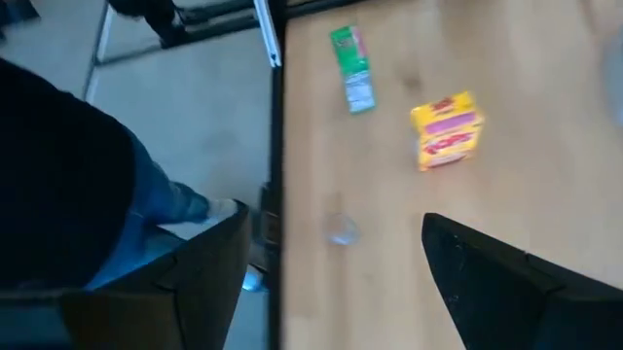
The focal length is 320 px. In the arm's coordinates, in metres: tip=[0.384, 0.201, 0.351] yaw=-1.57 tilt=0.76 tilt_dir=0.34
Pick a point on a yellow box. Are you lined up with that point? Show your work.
Yellow box: at (446, 121)
Spot straight below the gripper: (397, 273)
Offset right in the picture ≈ 0.073 m
Offset up in the picture ≈ 0.156 m
Picture right, in the arm's axes = (cos(yaw), sin(yaw)) = (cos(-1.57), sin(-1.57)) = (0.001, -1.000)
Picture up, in the arm's axes = (-sin(yaw), cos(yaw)) = (1.000, 0.001)
Move = offset right · picture right + offset up · picture up = 0.073 · (0.001, -1.000) + 0.156 · (1.000, 0.001) = (0.156, -0.073) m
Goal = tip + move = (0.384, 0.201) + (0.156, -0.073) = (0.540, 0.128) m
Length of the move = √(0.156² + (-0.073)²) = 0.172 m
Lined up (within 0.02 m)? 0.172 ≥ 0.02, so no
